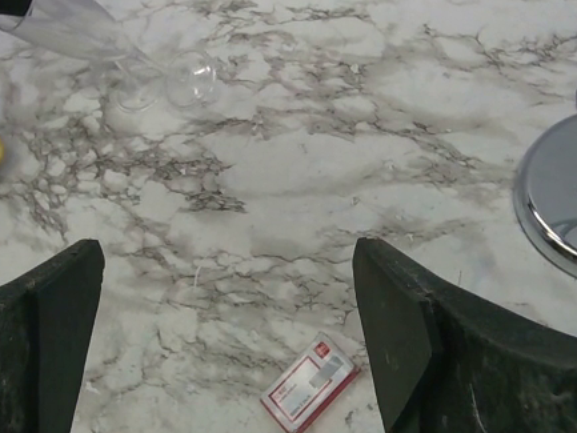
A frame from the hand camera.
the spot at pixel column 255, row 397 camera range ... 0.419 m
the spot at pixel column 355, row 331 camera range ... 0.420 m
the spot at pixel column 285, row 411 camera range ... 0.393 m
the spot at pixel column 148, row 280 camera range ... 0.493 m
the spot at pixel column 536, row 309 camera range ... 0.390 m
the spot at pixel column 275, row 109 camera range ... 0.539 m
